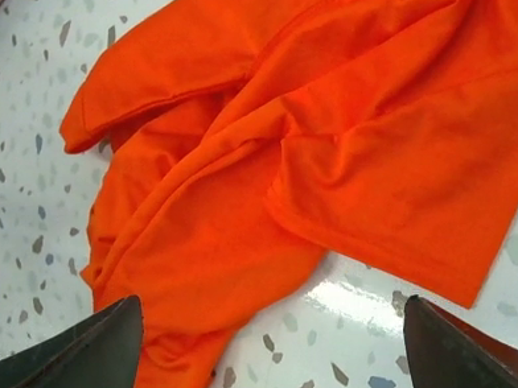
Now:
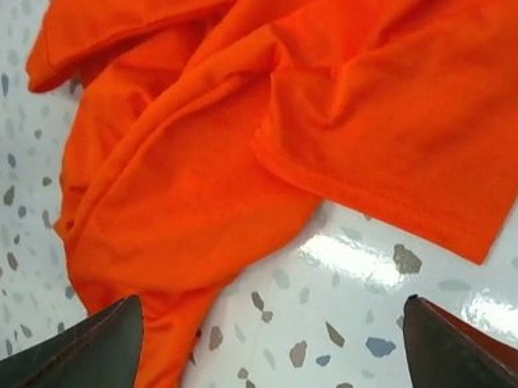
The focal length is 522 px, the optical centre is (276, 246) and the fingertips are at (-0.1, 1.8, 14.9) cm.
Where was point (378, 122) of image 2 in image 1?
[376, 182]
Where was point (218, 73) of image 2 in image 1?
[235, 139]
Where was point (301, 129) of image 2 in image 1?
[308, 188]
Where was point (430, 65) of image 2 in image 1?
[420, 134]
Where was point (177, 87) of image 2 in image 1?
[199, 151]
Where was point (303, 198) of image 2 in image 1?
[310, 249]
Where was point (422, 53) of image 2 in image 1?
[413, 124]
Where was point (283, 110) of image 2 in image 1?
[292, 171]
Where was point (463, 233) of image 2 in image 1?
[453, 280]
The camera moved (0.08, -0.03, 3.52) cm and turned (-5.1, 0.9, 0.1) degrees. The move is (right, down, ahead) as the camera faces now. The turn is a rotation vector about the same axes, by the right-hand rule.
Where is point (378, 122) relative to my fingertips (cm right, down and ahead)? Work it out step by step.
Same point in image 1: (376, 182)
Lens distortion: small, but the parallax is too slight for a reliable depth
Depth by eye ≈ 28.9 cm
Right of the camera = (x - centre x) · depth / focal length = (378 - 276) · 28.9 / 522 = 5.6 cm
Down from the camera = (y - centre y) · depth / focal length = (122 - 246) · 28.9 / 522 = -6.9 cm
Offset = (right, down, depth) - fingertips = (5.6, -6.9, 28.9) - (-0.1, 1.8, 14.9) = (5.7, -8.7, 14.0) cm
Would the fingertips close on that exact spot? no
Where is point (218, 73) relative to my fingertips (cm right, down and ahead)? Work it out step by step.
Same point in image 1: (235, 139)
Lens distortion: small, but the parallax is too slight for a reliable depth
Depth by eye ≈ 30.2 cm
Right of the camera = (x - centre x) · depth / focal length = (218 - 276) · 30.2 / 522 = -3.4 cm
Down from the camera = (y - centre y) · depth / focal length = (73 - 246) · 30.2 / 522 = -10.0 cm
Offset = (right, down, depth) - fingertips = (-3.4, -10.0, 30.2) - (-0.1, 1.8, 14.9) = (-3.3, -11.8, 15.3) cm
Would the fingertips close on that exact spot? no
